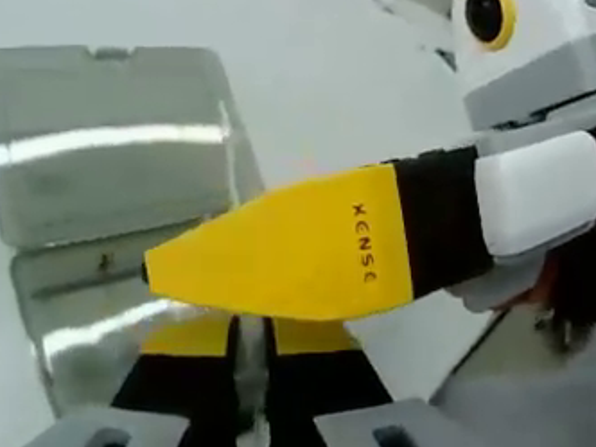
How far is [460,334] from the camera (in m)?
0.354

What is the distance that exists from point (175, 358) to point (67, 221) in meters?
0.131

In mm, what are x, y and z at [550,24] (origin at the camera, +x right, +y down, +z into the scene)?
(86, -58, 92)

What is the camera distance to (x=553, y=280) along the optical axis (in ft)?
0.404

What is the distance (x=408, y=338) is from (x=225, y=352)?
0.860 ft

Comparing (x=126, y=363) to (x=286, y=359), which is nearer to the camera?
(x=286, y=359)

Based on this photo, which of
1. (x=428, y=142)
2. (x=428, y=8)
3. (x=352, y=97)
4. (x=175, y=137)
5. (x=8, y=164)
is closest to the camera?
(x=8, y=164)

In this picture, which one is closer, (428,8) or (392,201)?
(392,201)

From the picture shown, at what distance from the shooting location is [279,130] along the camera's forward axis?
1.206 feet

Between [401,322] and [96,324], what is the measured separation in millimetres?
242

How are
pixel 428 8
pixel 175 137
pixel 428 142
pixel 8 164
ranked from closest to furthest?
pixel 8 164 → pixel 175 137 → pixel 428 142 → pixel 428 8

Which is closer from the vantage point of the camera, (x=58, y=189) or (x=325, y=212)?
(x=325, y=212)

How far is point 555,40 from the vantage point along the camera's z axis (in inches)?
3.62

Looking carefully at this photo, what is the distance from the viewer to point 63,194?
0.576 feet

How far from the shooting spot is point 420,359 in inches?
12.24

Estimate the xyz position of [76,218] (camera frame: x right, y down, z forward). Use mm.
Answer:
(-116, 1, 178)

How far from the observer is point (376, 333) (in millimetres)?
301

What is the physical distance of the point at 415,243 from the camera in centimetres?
6.9

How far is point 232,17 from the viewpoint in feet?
1.467

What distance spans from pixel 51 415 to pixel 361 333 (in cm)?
22.5

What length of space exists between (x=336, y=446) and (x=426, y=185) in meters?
0.049

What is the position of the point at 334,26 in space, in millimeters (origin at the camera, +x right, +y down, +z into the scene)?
(74, -346, 614)

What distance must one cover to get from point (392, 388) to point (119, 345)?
0.671 feet
